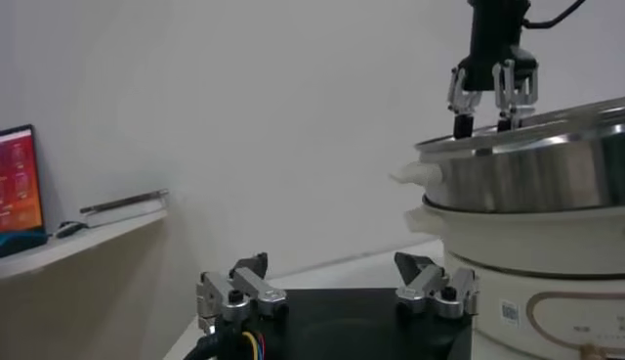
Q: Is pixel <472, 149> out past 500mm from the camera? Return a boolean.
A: False
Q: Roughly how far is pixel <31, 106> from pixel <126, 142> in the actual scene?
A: 218mm.
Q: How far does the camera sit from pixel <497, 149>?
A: 271mm.
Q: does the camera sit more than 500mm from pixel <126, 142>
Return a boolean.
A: True
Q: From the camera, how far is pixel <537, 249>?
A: 267mm.
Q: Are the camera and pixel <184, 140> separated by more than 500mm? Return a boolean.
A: True
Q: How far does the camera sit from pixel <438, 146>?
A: 325mm.
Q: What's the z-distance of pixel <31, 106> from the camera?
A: 685mm.
